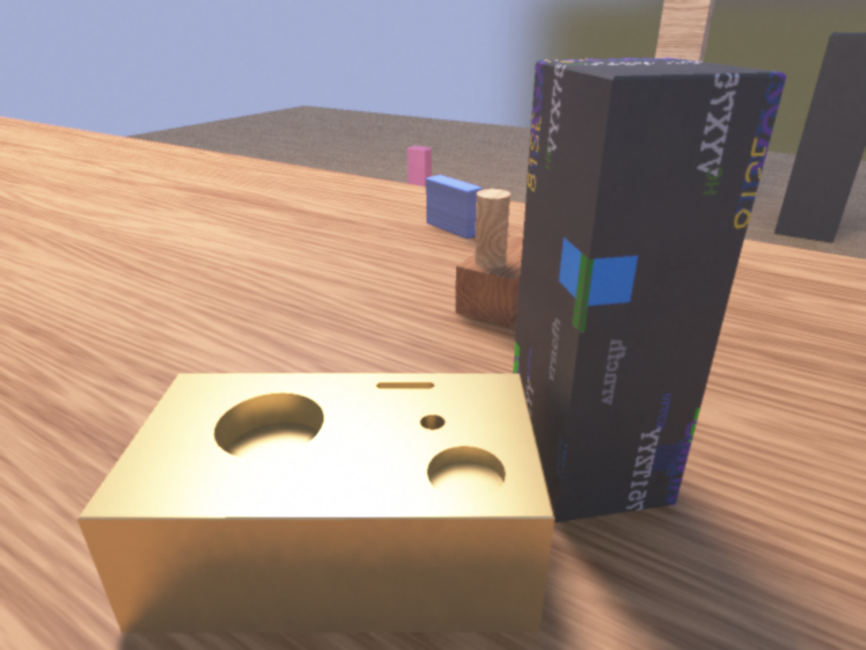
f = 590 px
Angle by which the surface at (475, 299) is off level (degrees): 90°
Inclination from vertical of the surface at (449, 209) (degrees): 0°
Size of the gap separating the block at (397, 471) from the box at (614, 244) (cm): 0.7 centimetres
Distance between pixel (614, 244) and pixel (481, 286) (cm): 18.1 centimetres
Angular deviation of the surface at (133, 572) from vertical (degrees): 0°
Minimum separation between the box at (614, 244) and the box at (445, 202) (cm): 24.2 centimetres
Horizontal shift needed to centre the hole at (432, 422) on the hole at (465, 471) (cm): 2.5 centimetres
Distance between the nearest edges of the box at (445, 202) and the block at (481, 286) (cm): 7.8 centimetres
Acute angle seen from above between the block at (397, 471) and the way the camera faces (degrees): 90°
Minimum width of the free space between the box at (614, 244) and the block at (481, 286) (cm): 9.1 centimetres
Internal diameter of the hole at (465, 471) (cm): 2.3 centimetres
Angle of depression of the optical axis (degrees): 28°
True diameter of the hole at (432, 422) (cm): 0.9 centimetres
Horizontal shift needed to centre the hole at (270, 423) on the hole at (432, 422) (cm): 5.2 centimetres
